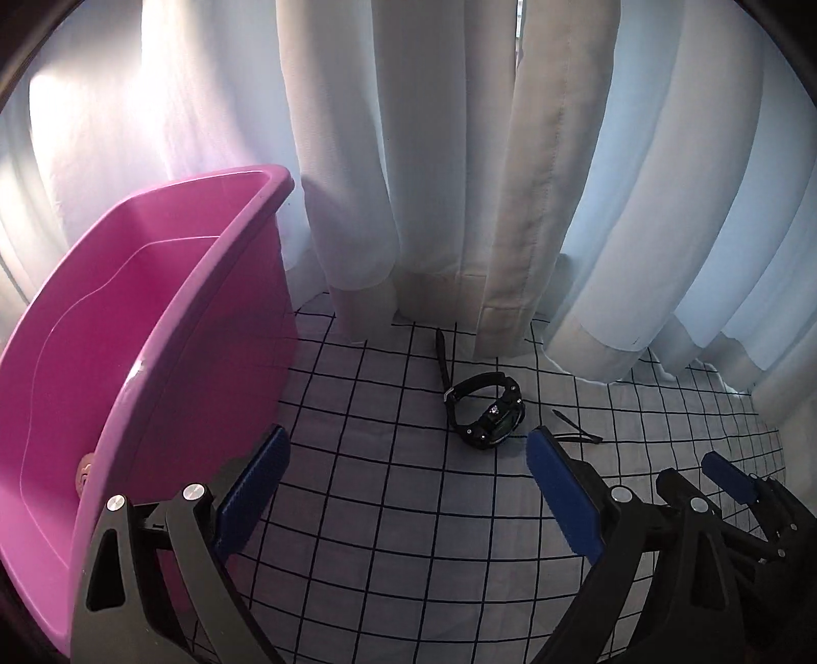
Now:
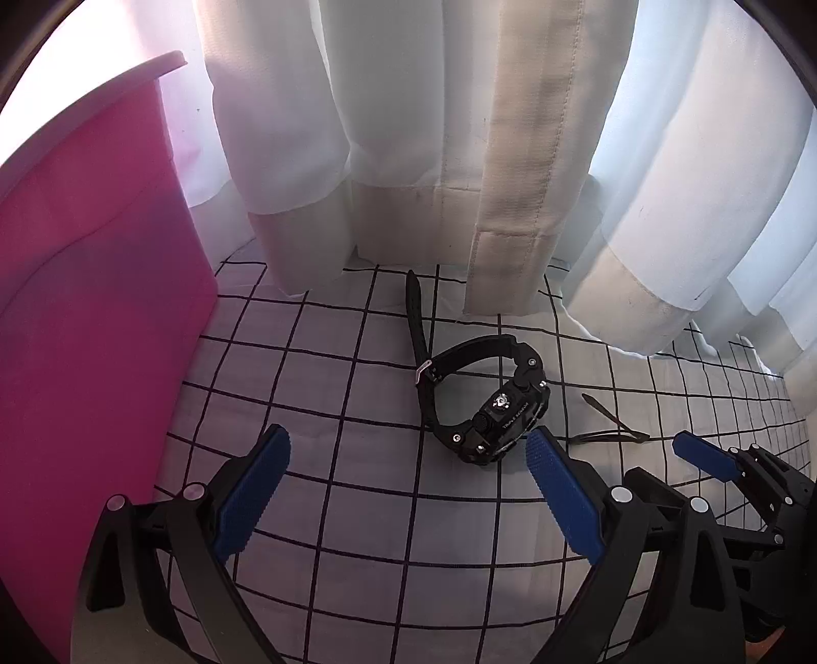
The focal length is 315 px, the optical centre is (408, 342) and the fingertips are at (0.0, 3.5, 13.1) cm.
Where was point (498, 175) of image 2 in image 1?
[496, 274]
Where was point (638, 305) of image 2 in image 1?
[591, 350]
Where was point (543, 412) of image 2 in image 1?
[521, 419]
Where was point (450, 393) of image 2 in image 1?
[464, 406]
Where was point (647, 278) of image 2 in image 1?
[596, 332]
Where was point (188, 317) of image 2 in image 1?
[275, 353]
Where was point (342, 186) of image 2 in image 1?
[393, 270]
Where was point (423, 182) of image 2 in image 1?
[448, 270]
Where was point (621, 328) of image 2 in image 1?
[582, 365]
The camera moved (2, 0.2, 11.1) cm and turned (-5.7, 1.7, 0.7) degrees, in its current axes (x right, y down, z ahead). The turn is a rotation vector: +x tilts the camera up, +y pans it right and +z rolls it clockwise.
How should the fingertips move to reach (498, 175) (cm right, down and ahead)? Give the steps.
Same point in image 1: (496, 274)
Lens distortion: too large to triangulate
Depth ≈ 13.6 cm
Right of the camera ≈ 4.5 cm
Down from the camera ≈ -8.3 cm
From the fingertips = (right, down, depth) − fingertips = (4.5, -8.3, 13.6) − (0.0, 3.5, 13.1) = (4.5, -11.8, 0.5) cm
Between the fingers? no
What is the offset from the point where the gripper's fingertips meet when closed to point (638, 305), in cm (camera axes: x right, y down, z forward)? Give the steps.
Same point in image 1: (591, 350)
Lens distortion: too large to triangulate
Depth ≈ 16.6 cm
Right of the camera ≈ 15.2 cm
Down from the camera ≈ -2.5 cm
From the fingertips = (right, down, depth) − fingertips = (15.2, -2.5, 16.6) − (0.0, 3.5, 13.1) = (15.2, -6.0, 3.5) cm
Between the fingers? no
